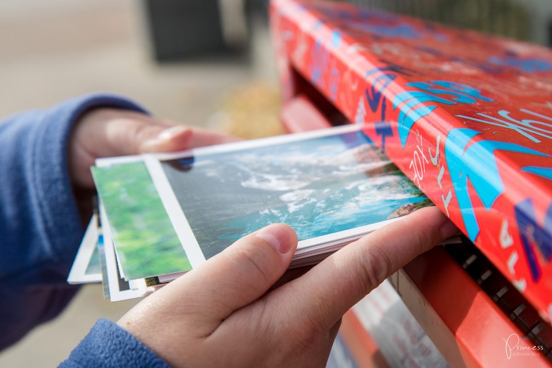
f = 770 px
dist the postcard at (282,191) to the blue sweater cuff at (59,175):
141 mm.
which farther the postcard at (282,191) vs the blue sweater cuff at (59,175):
The blue sweater cuff.
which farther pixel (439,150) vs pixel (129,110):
Pixel (129,110).
